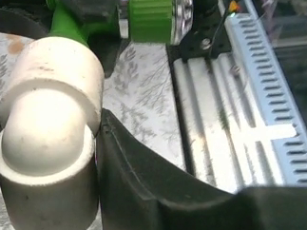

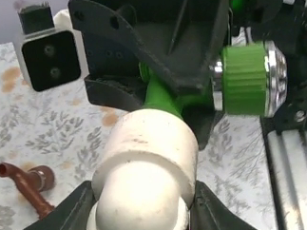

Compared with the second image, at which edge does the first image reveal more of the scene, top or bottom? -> bottom
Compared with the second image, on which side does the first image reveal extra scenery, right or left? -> right
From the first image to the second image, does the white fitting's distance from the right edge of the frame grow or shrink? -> shrink
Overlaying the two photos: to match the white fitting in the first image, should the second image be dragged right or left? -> left
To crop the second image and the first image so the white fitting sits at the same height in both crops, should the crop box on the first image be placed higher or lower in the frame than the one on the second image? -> higher
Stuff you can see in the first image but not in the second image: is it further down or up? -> down
